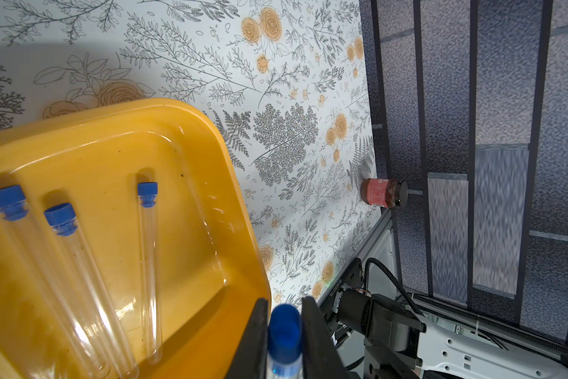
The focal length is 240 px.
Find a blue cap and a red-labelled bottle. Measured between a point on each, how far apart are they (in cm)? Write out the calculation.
Blue cap: at (286, 319), depth ≈ 8.6 cm
Red-labelled bottle: at (382, 192), depth ≈ 49.6 cm
Gap across the image ≈ 20.9 cm
Depth gap = 49.6 - 8.6 = 41.0 cm
Total distance = sqrt(gap across the image^2 + depth gap^2) = sqrt(20.9^2 + 41.0^2) = 46.0 cm
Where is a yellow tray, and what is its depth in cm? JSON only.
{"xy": [79, 158], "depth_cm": 18.4}
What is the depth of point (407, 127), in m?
0.572
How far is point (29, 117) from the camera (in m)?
0.166
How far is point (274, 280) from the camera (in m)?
0.351
